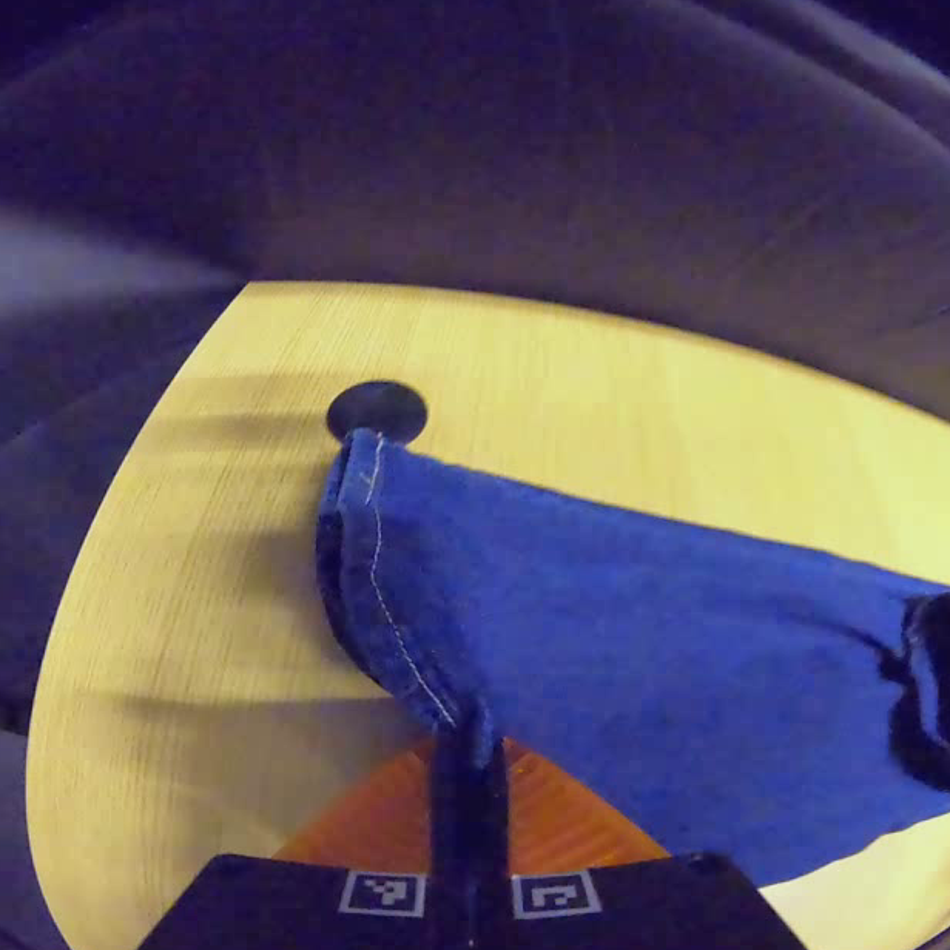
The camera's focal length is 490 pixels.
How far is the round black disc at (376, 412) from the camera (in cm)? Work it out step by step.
Actual size ≈ 5.7 cm
Edges: (327, 412), (426, 412)
Size in pixels = 426 - 327 = 99 px
Distance = focal length × actual size / size in pixels = 490 × 5.7 / 99 = 28.2 cm
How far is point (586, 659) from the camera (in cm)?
20.9
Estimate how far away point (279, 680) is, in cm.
19.9
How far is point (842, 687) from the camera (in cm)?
20.3
